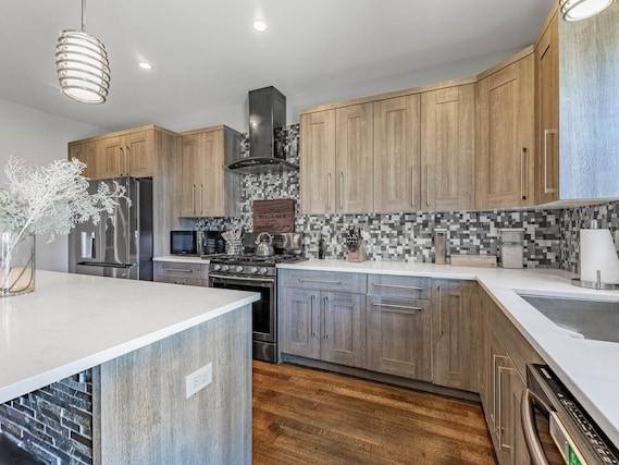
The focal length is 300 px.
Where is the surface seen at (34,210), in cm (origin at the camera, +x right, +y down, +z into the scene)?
(-122, -10, 131)

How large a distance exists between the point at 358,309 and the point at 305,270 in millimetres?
567

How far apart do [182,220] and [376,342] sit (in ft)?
9.16

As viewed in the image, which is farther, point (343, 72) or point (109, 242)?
point (109, 242)

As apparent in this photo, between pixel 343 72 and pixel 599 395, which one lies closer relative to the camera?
pixel 599 395

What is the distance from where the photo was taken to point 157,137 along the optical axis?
138 inches

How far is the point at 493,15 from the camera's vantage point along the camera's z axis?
2.10m

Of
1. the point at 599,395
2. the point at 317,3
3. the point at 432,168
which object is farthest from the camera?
the point at 432,168

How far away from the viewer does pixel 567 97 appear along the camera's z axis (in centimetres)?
156

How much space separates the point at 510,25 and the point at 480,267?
6.00 ft

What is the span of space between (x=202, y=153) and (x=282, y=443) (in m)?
3.04

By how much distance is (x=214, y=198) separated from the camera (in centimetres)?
350

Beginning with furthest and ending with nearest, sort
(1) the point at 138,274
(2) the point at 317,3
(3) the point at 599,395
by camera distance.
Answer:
(1) the point at 138,274
(2) the point at 317,3
(3) the point at 599,395

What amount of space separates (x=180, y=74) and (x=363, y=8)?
1.83 metres

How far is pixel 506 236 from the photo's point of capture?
256cm

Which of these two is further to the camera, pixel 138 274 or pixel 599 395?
pixel 138 274

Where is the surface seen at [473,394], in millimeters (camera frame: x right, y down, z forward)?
(1170, 1155, 2159)

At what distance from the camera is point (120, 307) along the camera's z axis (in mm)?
1142

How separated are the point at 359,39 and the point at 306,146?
101 cm

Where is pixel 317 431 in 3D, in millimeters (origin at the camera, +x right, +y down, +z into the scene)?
(45, 1207, 1819)

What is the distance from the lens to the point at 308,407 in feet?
6.77

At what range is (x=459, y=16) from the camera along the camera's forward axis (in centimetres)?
211

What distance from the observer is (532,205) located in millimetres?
1985
